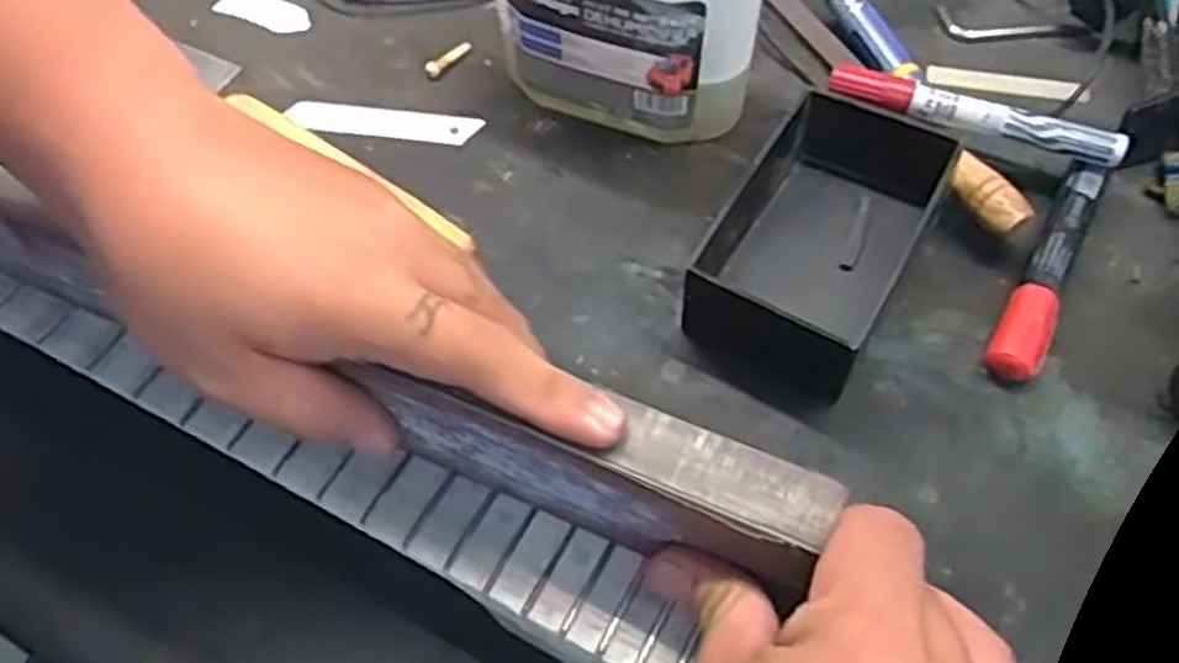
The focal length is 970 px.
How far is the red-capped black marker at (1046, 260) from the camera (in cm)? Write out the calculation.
Edges: (1090, 164), (1004, 381)
Physical size across the line of sight ≈ 10.2 cm
Size in the image = sqrt((1090 - 1004)^2 + (381 - 164)^2) = 233 px
Distance from the camera = focal length * physical size / size in the image = 970 * 10.2 / 233 = 42.5 cm
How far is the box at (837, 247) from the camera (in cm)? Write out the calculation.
Edges: (881, 113), (751, 363)
Physical size across the line of sight ≈ 12.3 cm
Size in the image = sqrt((881 - 751)^2 + (363 - 113)^2) = 282 px
Distance from the camera = focal length * physical size / size in the image = 970 * 12.3 / 282 = 42.3 cm
